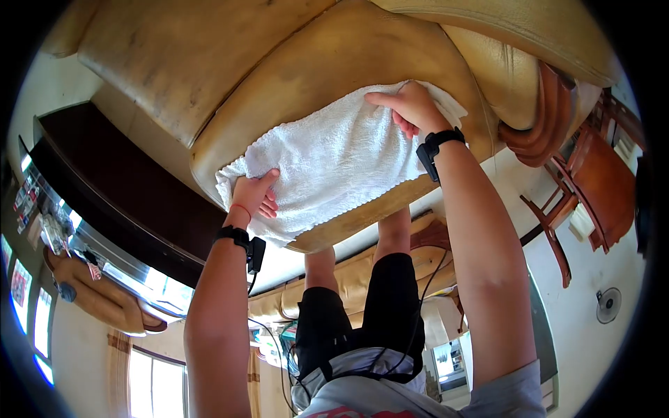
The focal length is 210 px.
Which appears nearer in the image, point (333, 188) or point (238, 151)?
point (238, 151)

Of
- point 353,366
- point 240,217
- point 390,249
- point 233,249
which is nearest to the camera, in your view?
point 233,249

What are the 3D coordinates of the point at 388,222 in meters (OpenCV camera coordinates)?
(0.217, 0.057, 0.728)

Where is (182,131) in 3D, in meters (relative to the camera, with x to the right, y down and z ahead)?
(-0.360, -0.187, 0.421)

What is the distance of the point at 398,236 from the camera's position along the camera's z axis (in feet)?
2.20

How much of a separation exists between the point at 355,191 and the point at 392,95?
0.23 metres

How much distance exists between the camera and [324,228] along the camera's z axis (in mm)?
575

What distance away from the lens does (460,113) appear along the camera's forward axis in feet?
1.08

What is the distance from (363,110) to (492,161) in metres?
1.20

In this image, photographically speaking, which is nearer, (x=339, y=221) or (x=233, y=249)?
(x=233, y=249)

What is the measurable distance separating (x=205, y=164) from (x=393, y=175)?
41.6cm

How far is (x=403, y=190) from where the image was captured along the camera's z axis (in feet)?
1.65

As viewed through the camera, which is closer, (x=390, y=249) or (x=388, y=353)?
(x=388, y=353)

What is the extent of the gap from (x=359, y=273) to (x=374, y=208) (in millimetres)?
972

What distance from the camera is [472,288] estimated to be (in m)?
0.18

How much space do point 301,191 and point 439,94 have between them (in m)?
0.35

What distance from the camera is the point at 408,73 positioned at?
306 mm

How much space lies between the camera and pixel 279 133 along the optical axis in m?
0.35

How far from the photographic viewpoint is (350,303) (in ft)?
4.34

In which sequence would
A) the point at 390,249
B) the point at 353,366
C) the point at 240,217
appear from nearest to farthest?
the point at 240,217, the point at 353,366, the point at 390,249

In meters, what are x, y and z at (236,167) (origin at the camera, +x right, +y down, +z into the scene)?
(-0.181, -0.078, 0.401)

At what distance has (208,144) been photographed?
39.4 centimetres

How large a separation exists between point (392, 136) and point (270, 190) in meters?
0.27
